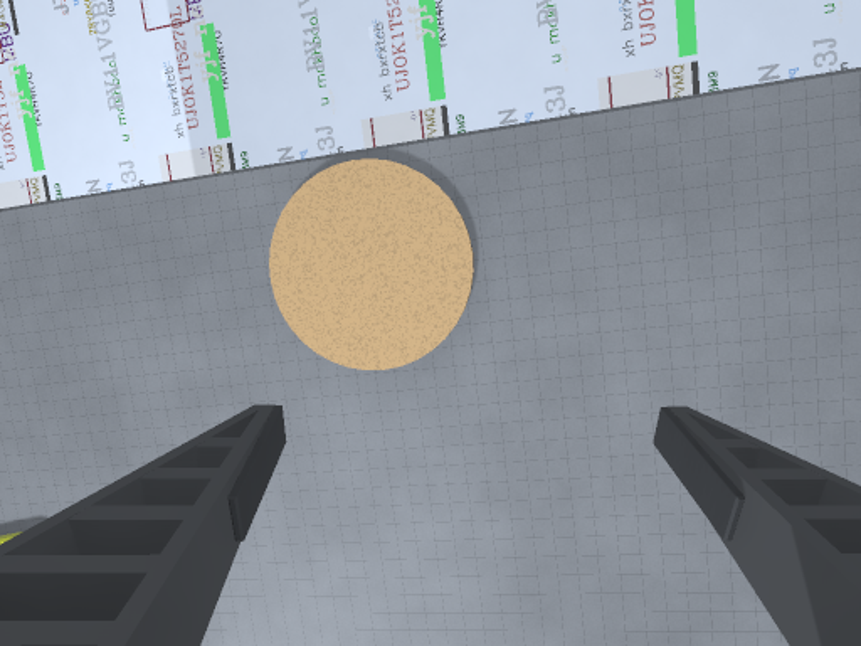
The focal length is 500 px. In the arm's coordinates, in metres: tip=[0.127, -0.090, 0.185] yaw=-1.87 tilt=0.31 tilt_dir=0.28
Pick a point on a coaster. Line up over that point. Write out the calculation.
Coaster: at (370, 264)
Going straight down, the gripper lands at: (492, 335)
Gap right in the picture ~ -0.052 m
Gap up in the picture ~ 0.030 m
Picture right, in the arm's axes = (cos(yaw), sin(yaw)) = (cos(-1.87), sin(-1.87)) = (-0.295, -0.956)
Picture up, in the arm's axes = (-sin(yaw), cos(yaw)) = (0.956, -0.295)
Move = gap right * picture right + gap up * picture up = -0.052 * (-0.295, -0.956) + 0.030 * (0.956, -0.295) = (0.044, 0.041) m
Target = tip + move = (0.127, -0.090) + (0.044, 0.041) = (0.171, -0.049) m
Length of the move = sqrt(0.044**2 + 0.041**2) = 0.060 m
Already lined up (within 0.02 m)? 0.060 >= 0.02, so no
